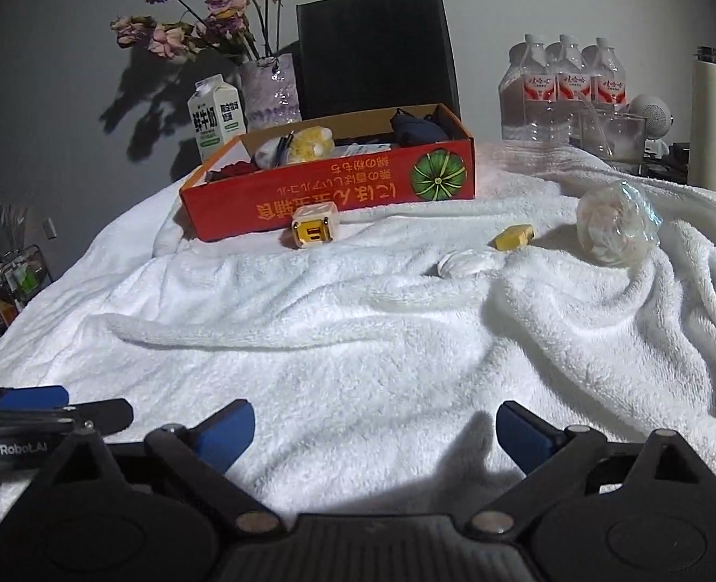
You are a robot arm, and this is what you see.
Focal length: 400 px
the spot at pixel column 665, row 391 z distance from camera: 14.1 cm
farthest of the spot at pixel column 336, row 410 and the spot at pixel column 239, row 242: the spot at pixel column 239, row 242
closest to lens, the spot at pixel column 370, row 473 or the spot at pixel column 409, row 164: the spot at pixel column 370, row 473
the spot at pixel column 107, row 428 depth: 17.3 cm
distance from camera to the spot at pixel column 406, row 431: 15.5 cm
